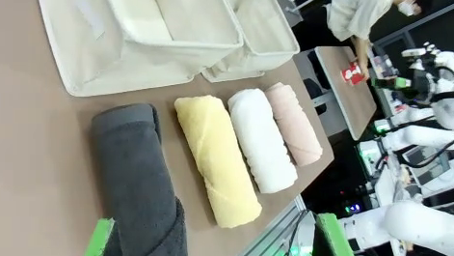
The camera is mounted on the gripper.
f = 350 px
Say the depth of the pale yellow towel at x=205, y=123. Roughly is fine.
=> 546 millimeters.
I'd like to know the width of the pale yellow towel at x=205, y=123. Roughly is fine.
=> 72 millimeters.
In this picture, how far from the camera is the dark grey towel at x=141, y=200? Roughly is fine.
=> 384 millimeters.
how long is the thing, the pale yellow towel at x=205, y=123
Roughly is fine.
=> 210 millimeters.
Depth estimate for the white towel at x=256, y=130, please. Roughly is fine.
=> 664 millimeters.
